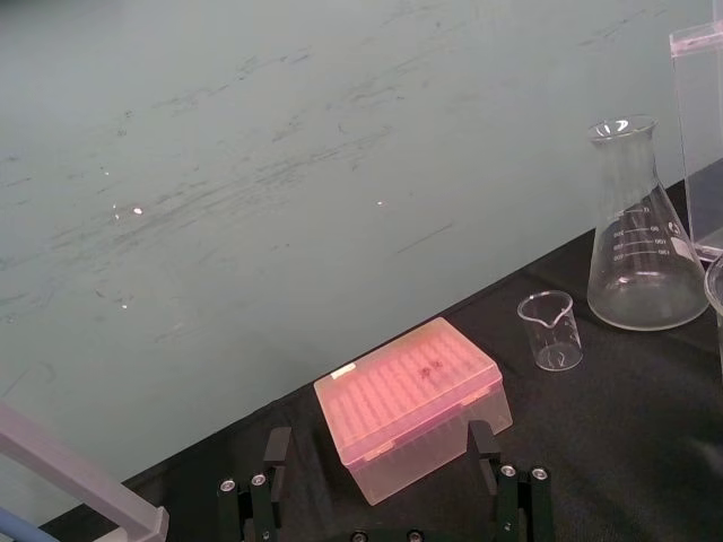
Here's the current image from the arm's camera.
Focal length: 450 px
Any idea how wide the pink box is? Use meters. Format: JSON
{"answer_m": 0.113}
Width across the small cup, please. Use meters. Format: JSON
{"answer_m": 0.034}
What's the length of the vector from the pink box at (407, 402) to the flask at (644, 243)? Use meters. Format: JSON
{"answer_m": 0.196}
